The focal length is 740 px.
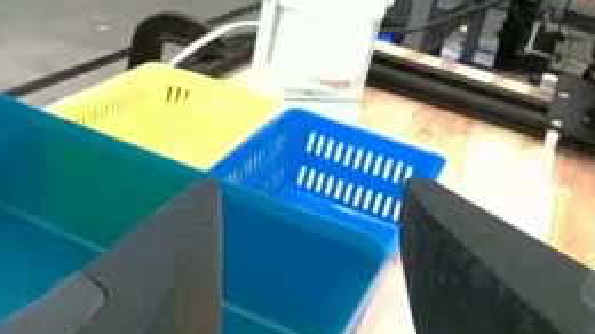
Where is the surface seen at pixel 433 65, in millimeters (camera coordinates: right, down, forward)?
(164, -124, 901)

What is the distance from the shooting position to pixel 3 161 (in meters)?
0.430

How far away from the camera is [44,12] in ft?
11.956

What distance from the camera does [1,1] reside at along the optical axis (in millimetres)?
3650

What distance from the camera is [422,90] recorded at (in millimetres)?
810

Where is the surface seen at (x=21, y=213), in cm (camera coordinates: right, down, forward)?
(-16.5, 2.8, 43.8)

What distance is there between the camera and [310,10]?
62.5 cm

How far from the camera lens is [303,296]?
385 mm

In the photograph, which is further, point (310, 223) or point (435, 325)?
point (310, 223)

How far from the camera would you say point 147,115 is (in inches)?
22.09

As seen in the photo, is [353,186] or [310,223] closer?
[310,223]

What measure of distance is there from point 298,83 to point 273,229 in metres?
0.300

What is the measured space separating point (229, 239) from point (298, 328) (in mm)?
57

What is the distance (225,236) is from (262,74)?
12.18 inches

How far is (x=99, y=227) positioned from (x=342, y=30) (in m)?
0.303

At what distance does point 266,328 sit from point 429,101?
45.9 cm

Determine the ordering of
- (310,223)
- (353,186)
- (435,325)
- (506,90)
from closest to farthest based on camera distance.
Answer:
1. (435,325)
2. (310,223)
3. (353,186)
4. (506,90)

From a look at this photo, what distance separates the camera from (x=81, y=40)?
3.359m

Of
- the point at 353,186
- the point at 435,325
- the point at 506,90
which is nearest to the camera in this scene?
the point at 435,325

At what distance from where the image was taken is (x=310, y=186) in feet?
1.808

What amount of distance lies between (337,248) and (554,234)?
0.886 ft

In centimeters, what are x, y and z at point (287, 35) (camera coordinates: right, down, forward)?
(-0.9, -11.6, 64.3)

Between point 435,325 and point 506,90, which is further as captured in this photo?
point 506,90
